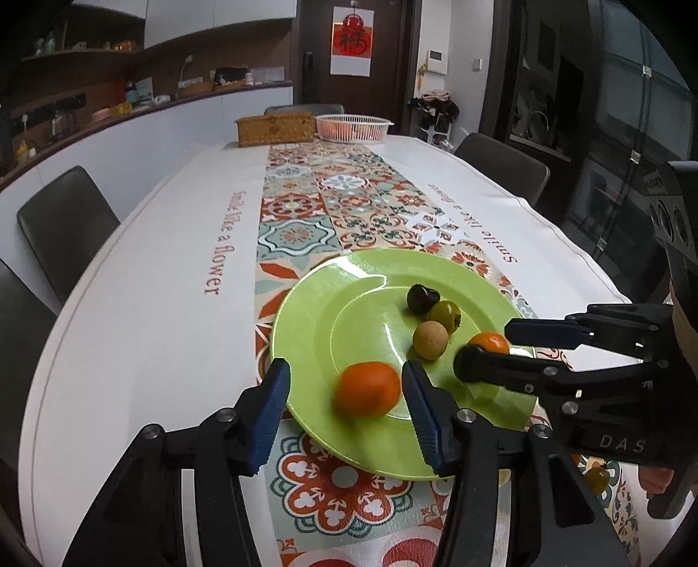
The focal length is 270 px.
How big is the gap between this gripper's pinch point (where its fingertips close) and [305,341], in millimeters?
71

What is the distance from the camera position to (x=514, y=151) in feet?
1.850

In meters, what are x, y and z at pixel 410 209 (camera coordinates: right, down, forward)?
(0.104, -0.140, 0.407)

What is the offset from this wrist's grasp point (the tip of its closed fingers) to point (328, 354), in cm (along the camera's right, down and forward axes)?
(-1.3, 0.9, 6.6)

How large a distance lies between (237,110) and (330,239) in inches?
64.43

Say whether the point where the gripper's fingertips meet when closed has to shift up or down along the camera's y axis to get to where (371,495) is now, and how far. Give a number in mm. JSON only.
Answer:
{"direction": "down", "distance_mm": 86}

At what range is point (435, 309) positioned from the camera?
21.0cm

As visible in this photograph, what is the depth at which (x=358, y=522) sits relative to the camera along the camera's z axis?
0.117 m

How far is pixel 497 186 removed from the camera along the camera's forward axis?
0.583 meters

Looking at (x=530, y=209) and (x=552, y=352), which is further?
(x=530, y=209)

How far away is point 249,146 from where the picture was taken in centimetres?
73.9

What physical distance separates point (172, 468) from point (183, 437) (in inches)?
0.49

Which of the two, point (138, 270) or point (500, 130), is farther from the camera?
point (500, 130)

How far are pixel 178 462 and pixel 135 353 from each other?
0.617 ft

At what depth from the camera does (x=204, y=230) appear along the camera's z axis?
1.109 ft

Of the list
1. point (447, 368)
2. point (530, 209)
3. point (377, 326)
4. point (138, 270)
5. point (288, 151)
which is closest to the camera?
point (447, 368)

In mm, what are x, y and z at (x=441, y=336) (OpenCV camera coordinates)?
(71, 30, 189)

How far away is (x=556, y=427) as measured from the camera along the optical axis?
0.222ft

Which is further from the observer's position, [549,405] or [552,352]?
[552,352]

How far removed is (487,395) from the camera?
172 mm

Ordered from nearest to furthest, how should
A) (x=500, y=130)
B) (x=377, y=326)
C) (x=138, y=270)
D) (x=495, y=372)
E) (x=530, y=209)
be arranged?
(x=495, y=372)
(x=377, y=326)
(x=138, y=270)
(x=530, y=209)
(x=500, y=130)

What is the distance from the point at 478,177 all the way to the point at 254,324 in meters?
0.682

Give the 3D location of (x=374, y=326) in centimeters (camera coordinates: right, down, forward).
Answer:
(2.4, 2.5, 22.2)

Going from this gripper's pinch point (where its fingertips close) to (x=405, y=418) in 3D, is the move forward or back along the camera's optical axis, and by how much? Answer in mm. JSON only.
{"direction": "forward", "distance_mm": 34}

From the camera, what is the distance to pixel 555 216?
1.141 metres

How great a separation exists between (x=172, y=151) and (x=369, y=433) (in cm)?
197.2

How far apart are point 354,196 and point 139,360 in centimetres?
38.9
